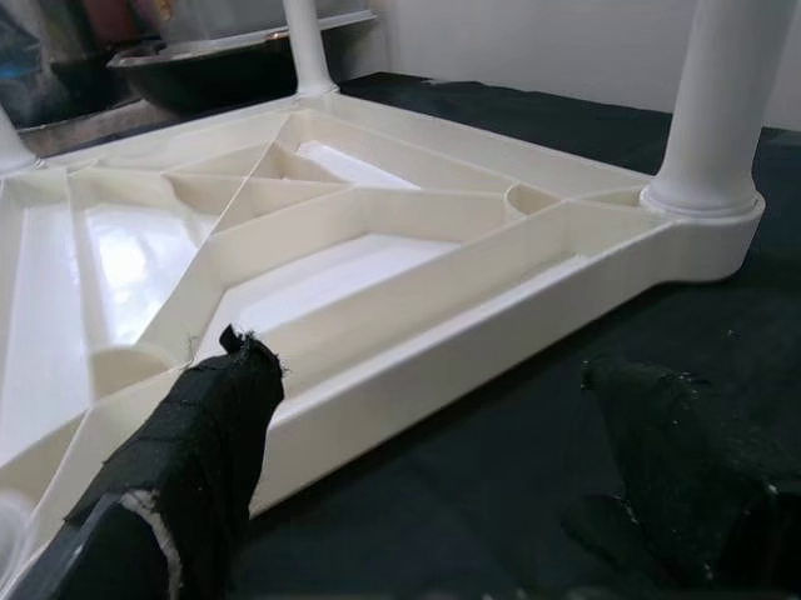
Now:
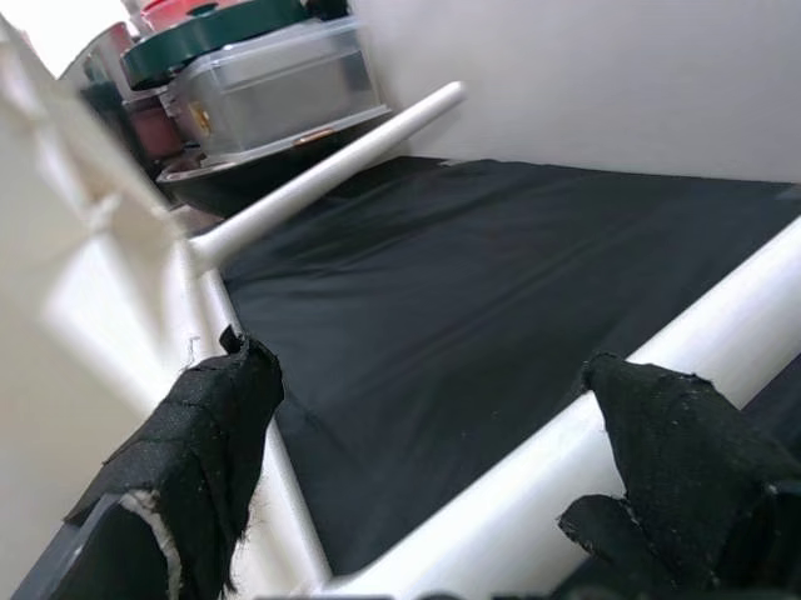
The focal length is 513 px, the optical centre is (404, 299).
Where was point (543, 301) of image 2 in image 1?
hidden
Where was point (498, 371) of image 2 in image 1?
hidden
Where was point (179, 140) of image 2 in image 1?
[136, 29]
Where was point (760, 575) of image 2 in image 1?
on the gripper
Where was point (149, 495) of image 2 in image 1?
on the gripper
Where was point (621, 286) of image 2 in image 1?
hidden
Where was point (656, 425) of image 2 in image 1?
on the gripper
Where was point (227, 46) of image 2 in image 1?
out of view
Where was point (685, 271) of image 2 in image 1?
hidden
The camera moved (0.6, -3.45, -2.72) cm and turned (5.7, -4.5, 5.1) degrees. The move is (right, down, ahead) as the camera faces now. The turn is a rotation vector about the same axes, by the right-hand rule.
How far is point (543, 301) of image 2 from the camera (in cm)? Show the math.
Same point in image 1: hidden, so can't triangulate
Depth by eye ≈ 38.8 cm
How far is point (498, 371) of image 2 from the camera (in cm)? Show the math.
Same point in image 1: hidden, so can't triangulate
Depth by eye ≈ 32.4 cm
